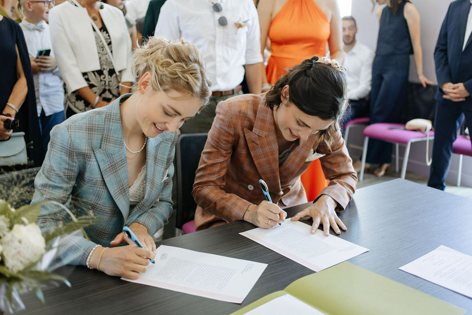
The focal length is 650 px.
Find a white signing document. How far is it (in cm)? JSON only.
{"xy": [202, 273], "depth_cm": 124.0}
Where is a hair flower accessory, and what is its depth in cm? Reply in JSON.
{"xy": [329, 62], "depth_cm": 156.6}
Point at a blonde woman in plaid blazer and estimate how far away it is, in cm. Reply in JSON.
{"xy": [124, 160], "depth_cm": 143.5}
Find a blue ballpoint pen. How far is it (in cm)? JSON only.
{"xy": [266, 191], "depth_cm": 154.9}
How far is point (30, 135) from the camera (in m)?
2.175
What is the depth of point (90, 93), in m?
2.208
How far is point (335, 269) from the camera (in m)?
1.274
